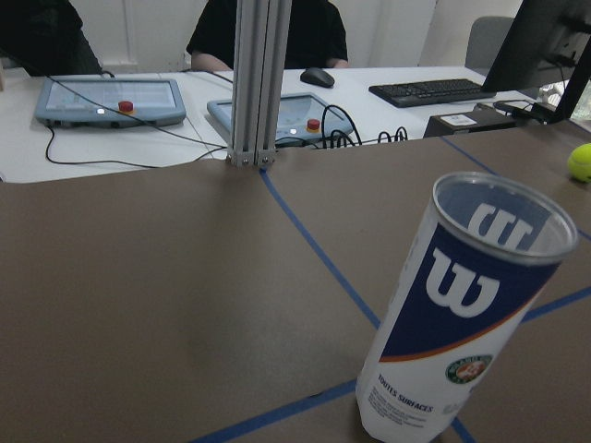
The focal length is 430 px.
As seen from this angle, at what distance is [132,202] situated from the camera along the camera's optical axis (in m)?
0.532

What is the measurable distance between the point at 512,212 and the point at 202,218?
1.198 ft

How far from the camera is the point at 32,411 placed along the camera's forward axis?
31.6 centimetres

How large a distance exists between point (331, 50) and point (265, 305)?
138.0 cm

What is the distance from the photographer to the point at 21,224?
0.474m

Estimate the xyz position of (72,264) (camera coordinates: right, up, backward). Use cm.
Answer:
(-22.8, -4.2, -43.8)

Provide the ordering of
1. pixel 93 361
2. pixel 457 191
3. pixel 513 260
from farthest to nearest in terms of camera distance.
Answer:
pixel 93 361, pixel 457 191, pixel 513 260

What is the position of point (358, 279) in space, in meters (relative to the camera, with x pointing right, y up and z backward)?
(0.070, -0.062, -0.476)

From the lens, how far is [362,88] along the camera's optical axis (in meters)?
1.323

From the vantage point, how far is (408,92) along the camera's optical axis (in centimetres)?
129.6

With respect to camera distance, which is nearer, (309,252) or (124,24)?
(309,252)

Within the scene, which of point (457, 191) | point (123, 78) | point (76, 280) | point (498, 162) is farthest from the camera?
point (123, 78)

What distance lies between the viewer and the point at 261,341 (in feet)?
1.288

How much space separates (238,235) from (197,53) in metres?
1.235

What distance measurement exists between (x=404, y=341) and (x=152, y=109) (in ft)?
2.717

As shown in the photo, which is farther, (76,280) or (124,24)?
(124,24)

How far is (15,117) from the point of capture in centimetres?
87.8

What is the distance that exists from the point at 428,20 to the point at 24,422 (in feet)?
8.002

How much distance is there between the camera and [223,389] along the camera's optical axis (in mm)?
351

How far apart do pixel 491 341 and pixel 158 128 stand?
80.2 centimetres

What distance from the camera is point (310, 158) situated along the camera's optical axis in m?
0.685

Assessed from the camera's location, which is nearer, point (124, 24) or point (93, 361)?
point (93, 361)

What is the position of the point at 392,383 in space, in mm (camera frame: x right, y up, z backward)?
(64, -105, -281)
